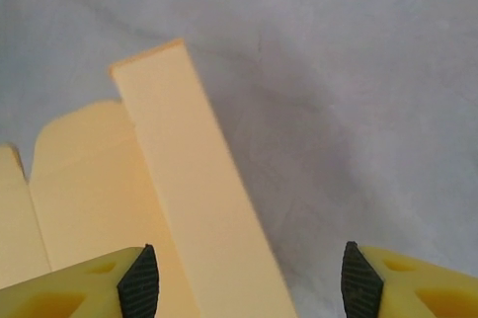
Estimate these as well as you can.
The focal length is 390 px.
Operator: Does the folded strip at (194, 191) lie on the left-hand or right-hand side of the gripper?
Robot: left
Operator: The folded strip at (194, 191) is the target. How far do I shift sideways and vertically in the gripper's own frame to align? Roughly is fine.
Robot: left by 24 mm; down by 35 mm
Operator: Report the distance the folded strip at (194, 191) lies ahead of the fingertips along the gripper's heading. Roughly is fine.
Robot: 78 mm
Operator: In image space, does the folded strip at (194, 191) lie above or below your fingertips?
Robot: above
